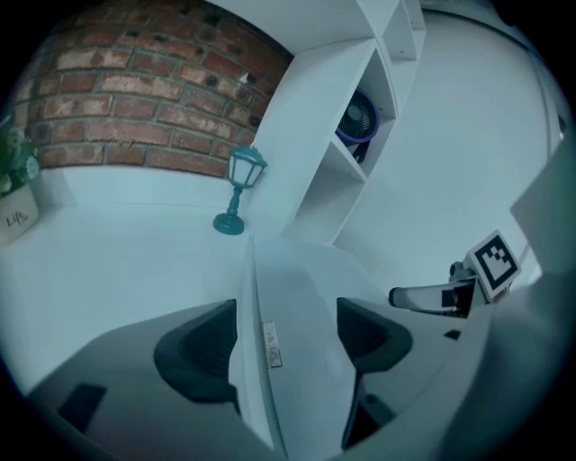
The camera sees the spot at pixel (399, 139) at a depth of forty-four centimetres.
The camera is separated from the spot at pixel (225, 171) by forty-one centimetres.
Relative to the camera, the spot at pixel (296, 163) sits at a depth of twenty-three centimetres.
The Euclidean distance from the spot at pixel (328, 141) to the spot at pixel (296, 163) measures seven centimetres.
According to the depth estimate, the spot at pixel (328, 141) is nineteen centimetres from the camera.
